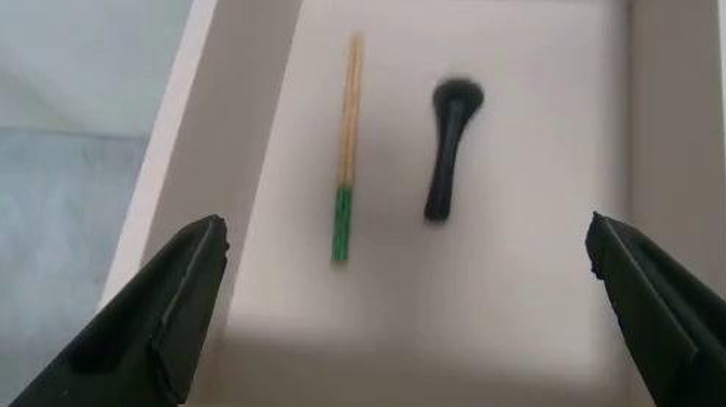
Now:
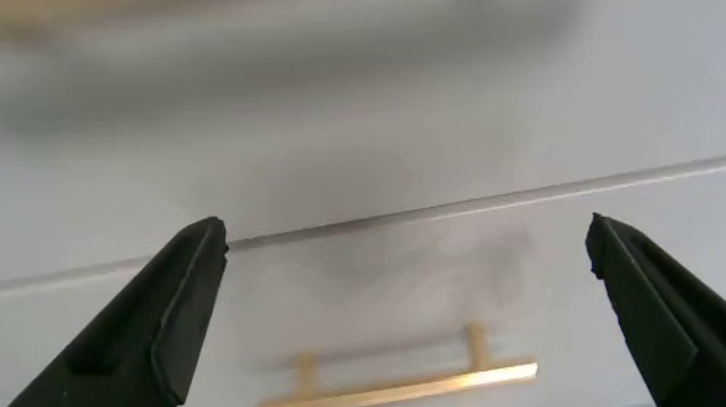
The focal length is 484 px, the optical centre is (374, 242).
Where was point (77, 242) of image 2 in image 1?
out of view
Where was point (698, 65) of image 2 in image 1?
out of view
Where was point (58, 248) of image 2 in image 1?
out of view
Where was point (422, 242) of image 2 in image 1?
out of view
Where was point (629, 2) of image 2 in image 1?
out of view
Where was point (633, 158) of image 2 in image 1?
out of view
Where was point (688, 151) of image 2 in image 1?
out of view
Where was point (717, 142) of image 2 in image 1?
out of view
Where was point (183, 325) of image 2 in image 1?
on the gripper
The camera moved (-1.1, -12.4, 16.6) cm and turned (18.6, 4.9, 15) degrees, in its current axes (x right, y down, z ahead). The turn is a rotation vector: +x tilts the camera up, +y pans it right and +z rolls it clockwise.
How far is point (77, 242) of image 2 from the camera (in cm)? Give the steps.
In image 1: out of view, so can't triangulate
Depth ~ 18.6 cm
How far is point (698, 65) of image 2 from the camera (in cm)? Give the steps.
In image 1: out of view, so can't triangulate
Depth ~ 16.0 cm
